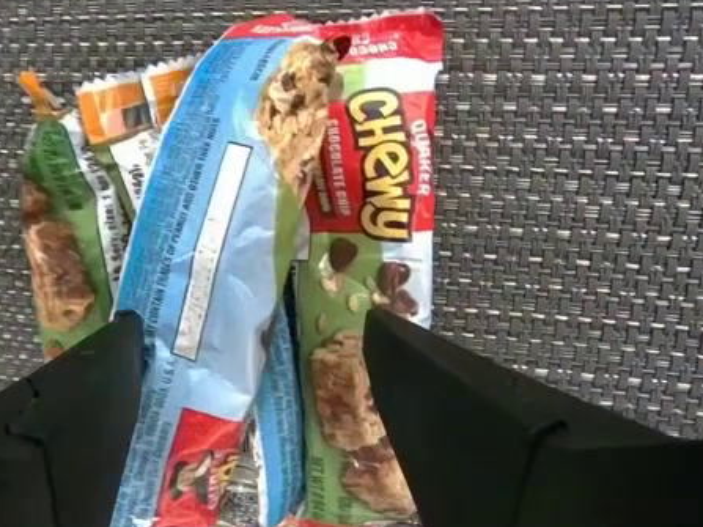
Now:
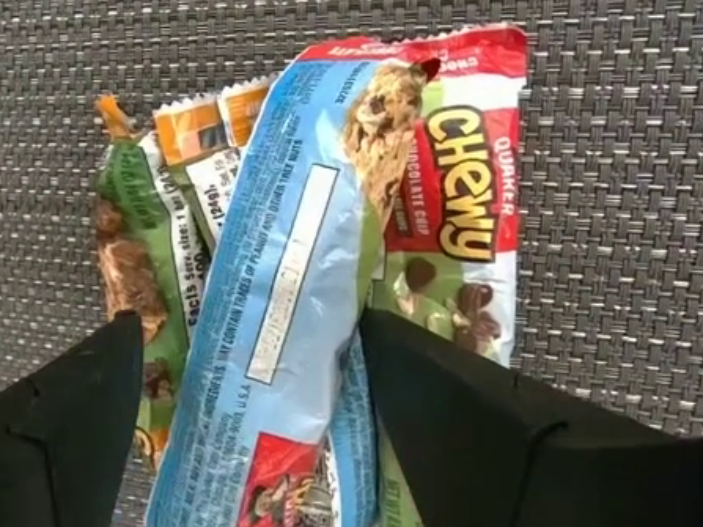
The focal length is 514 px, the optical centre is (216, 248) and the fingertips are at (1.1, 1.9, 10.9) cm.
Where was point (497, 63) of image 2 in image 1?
[415, 48]
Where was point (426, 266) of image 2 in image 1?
[349, 246]
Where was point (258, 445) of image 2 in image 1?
[181, 421]
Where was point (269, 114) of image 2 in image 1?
[191, 92]
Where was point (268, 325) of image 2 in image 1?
[189, 303]
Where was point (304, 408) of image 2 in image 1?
[228, 384]
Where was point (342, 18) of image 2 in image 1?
out of view
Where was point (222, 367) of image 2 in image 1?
[149, 345]
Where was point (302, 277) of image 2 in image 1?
[219, 255]
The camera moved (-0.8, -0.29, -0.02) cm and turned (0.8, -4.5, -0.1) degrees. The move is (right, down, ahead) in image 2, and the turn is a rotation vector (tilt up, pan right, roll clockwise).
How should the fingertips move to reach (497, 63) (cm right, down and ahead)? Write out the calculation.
Same point in image 1: (415, 48)
Lens distortion: small
With the camera's turn undone = (415, 48) rotated by (-0.8, 4.5, 0.1) degrees = (462, 50)
Parallax in x = 462 - 497 = -35 px
Pixels from centre = 462 - 216 = 246 px
Depth = (focal length * move right - pixels from centre * move ahead) / parallax = (514 * (-0.8) - 246 * (-0.02)) / (-35) = (-411.2 - (-4.92)) / (-35) = -406.28 / (-35) = 11.6 cm
Right of the camera = (x - centre x) * depth / focal length = (497 - 216) * 11.6 / 514 = 6.3 cm
Down from the camera = (y - centre y) * depth / focal length = (63 - 248) * 11.6 / 514 = -4.2 cm
From the fingertips = (right, down, depth) - fingertips = (6.3, -4.2, 11.6) - (1.1, 1.9, 10.9) = (5.2, -6.1, 0.7) cm
Would the fingertips close on that exact spot? no
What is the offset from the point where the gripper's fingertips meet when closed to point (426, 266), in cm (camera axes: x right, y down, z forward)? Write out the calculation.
Same point in image 1: (349, 246)
Lens distortion: small
With the camera's turn undone = (349, 246) rotated by (-0.8, 4.5, 0.1) degrees = (393, 253)
Parallax in x = 393 - 426 = -33 px
Pixels from centre = 393 - 216 = 177 px
Depth = (focal length * move right - pixels from centre * move ahead) / parallax = (514 * (-0.8) - 177 * (-0.02)) / (-33) = (-411.2 - (-3.54)) / (-33) = -407.66 / (-33) = 12.4 cm
Right of the camera = (x - centre x) * depth / focal length = (426 - 216) * 12.4 / 514 = 5.1 cm
Down from the camera = (y - centre y) * depth / focal length = (266 - 248) * 12.4 / 514 = 0.4 cm
From the fingertips = (right, down, depth) - fingertips = (5.1, 0.4, 12.4) - (1.1, 1.9, 10.9) = (4.0, -1.5, 1.5) cm
Would the fingertips close on that exact spot? no
